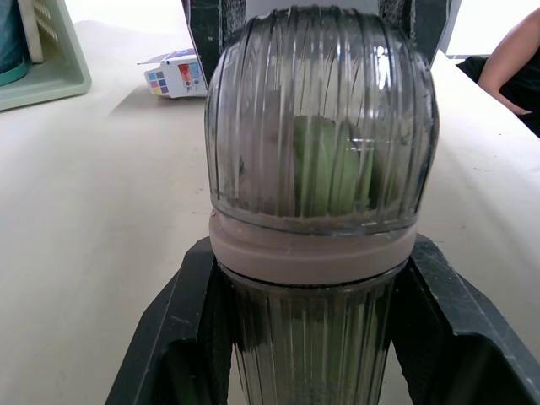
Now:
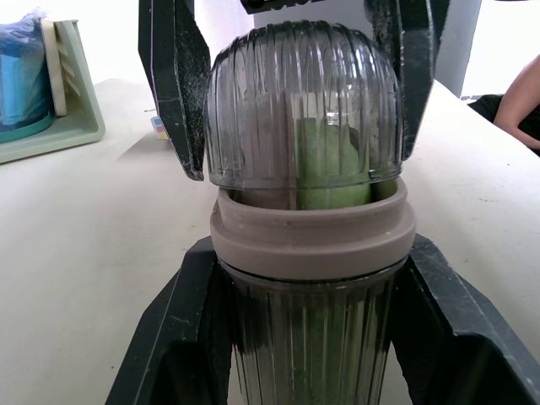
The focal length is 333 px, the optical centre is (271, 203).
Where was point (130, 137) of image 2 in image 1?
[117, 91]
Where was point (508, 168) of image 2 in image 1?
[500, 138]
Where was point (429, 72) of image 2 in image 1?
moved
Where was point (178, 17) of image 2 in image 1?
out of view
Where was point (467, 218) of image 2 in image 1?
[462, 186]
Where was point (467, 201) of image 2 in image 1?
[462, 170]
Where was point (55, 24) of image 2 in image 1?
out of view
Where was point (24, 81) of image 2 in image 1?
out of view
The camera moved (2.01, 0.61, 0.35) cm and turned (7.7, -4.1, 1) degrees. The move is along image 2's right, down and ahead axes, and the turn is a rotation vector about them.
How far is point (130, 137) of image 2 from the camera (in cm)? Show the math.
Same point in image 1: (117, 91)
Lens distortion: small
With the camera's turn undone = (117, 91) rotated by (-7.7, 4.1, -1) degrees = (148, 144)
Disparity in x = 148 - 130 = 18 px
Pixels from centre = 148 - 271 = -123 px
Depth = (focal length * move right - pixels from centre * move ahead) / disparity = (333 * 2.01 - (-123) * 0.35) / 18 = (669.33 - (-43.05)) / 18 = 712.38 / 18 = 39.6 cm
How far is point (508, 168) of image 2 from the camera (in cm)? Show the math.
Same point in image 1: (500, 138)
Lens distortion: small
With the camera's turn undone = (500, 138) rotated by (-7.7, 4.1, -1) degrees = (531, 177)
Disparity in x = 531 - 508 = 23 px
Pixels from centre = 531 - 271 = 260 px
Depth = (focal length * move right - pixels from centre * move ahead) / disparity = (333 * 2.01 - 260 * 0.35) / 23 = (669.33 - 91) / 23 = 578.33 / 23 = 25.1 cm
